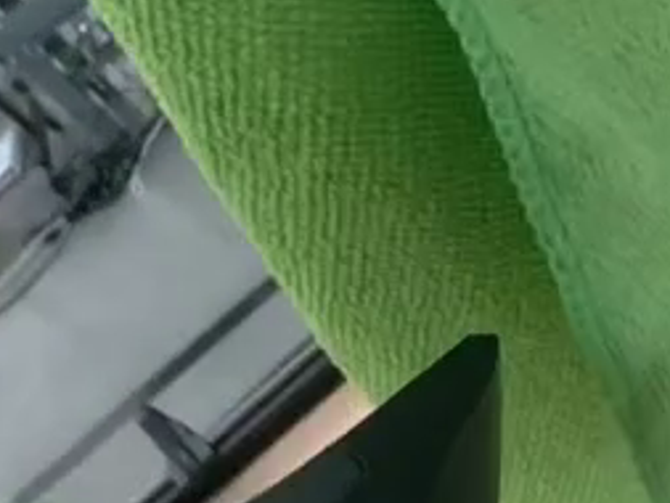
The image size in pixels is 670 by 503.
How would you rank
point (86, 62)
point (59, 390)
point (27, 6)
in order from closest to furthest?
1. point (59, 390)
2. point (27, 6)
3. point (86, 62)

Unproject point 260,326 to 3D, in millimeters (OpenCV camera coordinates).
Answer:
(-164, 179, 2145)

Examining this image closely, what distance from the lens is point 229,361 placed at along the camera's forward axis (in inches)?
84.48

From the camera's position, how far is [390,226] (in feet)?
0.391

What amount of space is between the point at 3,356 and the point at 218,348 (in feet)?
3.085

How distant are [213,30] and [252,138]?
0.047 ft

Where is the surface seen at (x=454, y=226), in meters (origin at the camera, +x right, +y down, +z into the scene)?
(0.017, -0.004, 0.120)

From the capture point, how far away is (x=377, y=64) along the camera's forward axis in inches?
4.33

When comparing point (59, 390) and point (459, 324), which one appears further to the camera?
point (59, 390)

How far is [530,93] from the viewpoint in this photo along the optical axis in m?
0.106

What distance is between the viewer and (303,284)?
123 millimetres

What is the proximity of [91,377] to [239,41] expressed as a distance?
96.96 inches

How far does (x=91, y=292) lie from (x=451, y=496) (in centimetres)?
277.6

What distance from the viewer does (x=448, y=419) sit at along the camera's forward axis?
0.260 feet

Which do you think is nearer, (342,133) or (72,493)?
(342,133)

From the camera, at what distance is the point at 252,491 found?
0.498 meters

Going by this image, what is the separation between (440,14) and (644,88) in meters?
0.032

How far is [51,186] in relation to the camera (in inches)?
130.45

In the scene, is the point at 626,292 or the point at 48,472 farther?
the point at 48,472

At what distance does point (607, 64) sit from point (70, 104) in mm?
3292

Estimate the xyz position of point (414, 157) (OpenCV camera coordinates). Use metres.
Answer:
(0.011, -0.013, 0.115)

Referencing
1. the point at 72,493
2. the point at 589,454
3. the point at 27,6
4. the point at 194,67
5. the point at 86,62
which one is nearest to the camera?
the point at 194,67

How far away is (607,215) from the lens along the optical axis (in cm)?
11.2
